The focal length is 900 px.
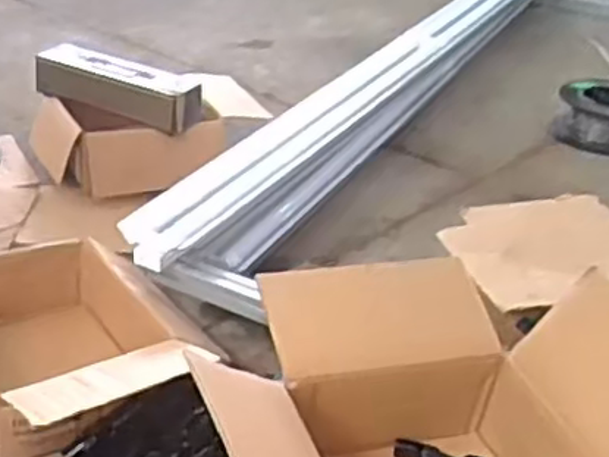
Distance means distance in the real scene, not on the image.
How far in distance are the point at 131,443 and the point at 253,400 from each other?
0.35m

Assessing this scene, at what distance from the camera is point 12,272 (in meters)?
1.39

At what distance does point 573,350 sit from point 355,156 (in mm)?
944

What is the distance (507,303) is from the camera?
4.670ft

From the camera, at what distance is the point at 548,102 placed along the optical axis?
2423 mm

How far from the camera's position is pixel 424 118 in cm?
229.5

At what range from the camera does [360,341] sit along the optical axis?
1.04m

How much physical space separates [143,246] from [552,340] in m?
0.60

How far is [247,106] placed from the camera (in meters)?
2.16

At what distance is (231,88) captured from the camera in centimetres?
217.6

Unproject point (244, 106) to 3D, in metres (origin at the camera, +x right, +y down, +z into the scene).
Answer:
(-0.153, -0.288, 2.163)

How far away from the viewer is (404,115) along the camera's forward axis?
2101 millimetres

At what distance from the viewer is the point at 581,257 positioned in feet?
5.08

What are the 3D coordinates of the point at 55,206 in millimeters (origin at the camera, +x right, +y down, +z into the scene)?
(-508, -46, 1765)

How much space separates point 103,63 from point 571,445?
4.082ft

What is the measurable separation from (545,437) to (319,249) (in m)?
0.79

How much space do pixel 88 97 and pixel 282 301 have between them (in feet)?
3.17

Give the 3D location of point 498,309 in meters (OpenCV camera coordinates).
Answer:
(0.276, 0.123, 1.417)
